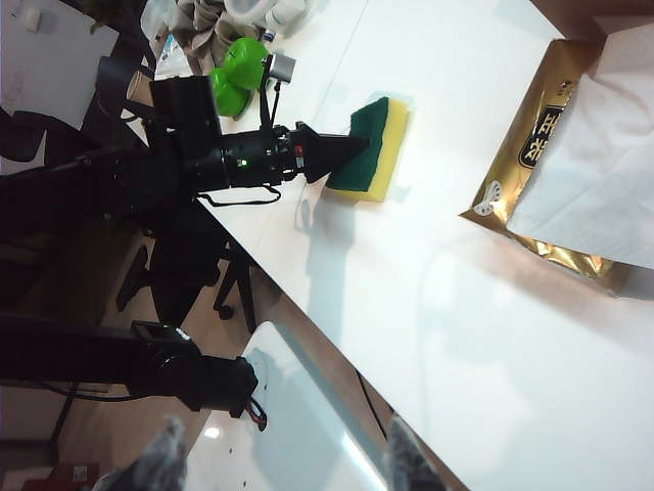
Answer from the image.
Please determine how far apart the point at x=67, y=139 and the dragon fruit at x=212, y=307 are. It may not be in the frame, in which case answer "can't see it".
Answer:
can't see it
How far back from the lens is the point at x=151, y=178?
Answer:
42.8 cm
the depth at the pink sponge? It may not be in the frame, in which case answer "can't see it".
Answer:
can't see it
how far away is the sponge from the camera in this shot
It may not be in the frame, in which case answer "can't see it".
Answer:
47.7 cm
